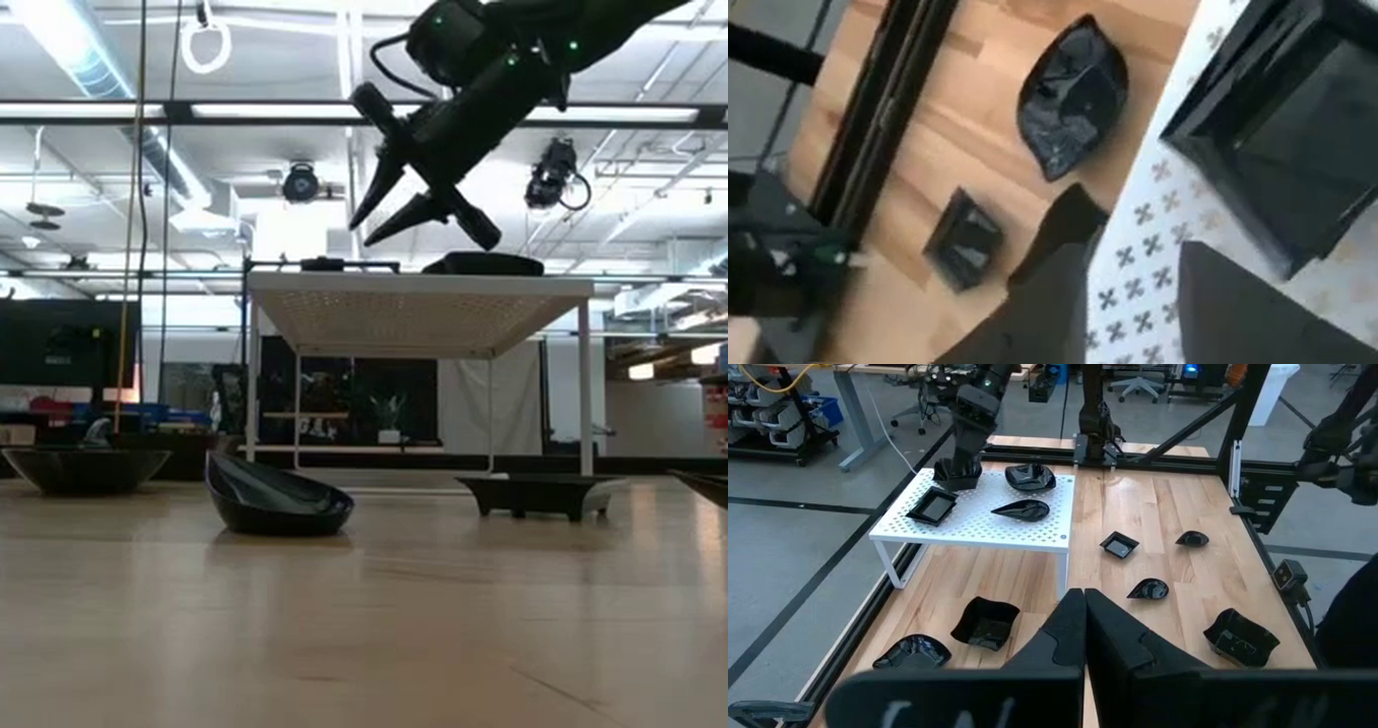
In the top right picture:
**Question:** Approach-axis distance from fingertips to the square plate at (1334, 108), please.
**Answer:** about 6.0 centimeters

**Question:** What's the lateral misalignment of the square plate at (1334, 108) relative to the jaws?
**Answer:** 5.8 centimeters right

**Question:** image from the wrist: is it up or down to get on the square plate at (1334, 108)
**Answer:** up

